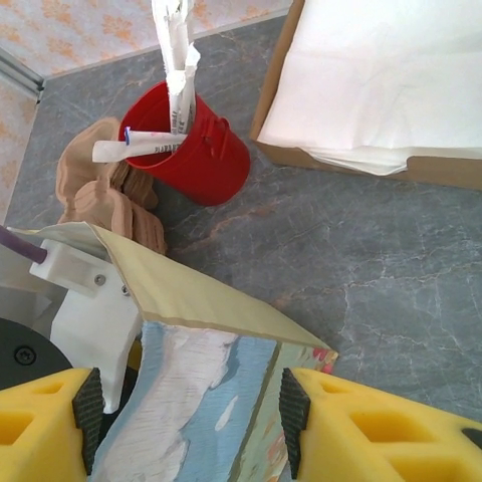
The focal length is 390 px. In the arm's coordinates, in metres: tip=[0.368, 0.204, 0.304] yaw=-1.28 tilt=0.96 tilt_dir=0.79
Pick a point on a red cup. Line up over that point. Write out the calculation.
Red cup: pixel (200, 151)
Going straight down, the gripper lands at: (389, 380)
Offset right in the image ~ -0.116 m
Offset up in the image ~ 0.204 m
Image right, in the arm's axes = (cos(yaw), sin(yaw)) = (cos(-1.28), sin(-1.28)) = (0.287, -0.958)
Image up, in the arm's axes = (-sin(yaw), cos(yaw)) = (0.958, 0.287)
Move = offset right * image right + offset up * image up = -0.116 * (0.287, -0.958) + 0.204 * (0.958, 0.287) = (0.162, 0.170) m
New position = tip + move = (0.368, 0.204) + (0.162, 0.170) = (0.530, 0.374) m
Length of the move = sqrt(0.162**2 + 0.170**2) = 0.235 m
Lined up to begin with (within 0.02 m)? 0.235 >= 0.02, so no
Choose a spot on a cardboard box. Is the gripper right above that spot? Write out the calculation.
Cardboard box: pixel (456, 173)
Going straight down, the gripper lands at: (389, 380)
Offset right in the image ~ 0.076 m
Offset up in the image ~ 0.150 m
Image right, in the arm's axes = (cos(yaw), sin(yaw)) = (cos(-1.28), sin(-1.28)) = (0.287, -0.958)
Image up, in the arm's axes = (-sin(yaw), cos(yaw)) = (0.958, 0.287)
Move = offset right * image right + offset up * image up = 0.076 * (0.287, -0.958) + 0.150 * (0.958, 0.287) = (0.166, -0.030) m
New position = tip + move = (0.368, 0.204) + (0.166, -0.030) = (0.534, 0.174) m
Length of the move = sqrt(0.166**2 + (-0.030)**2) = 0.169 m
Lined up (within 0.02 m)? 0.169 >= 0.02, so no
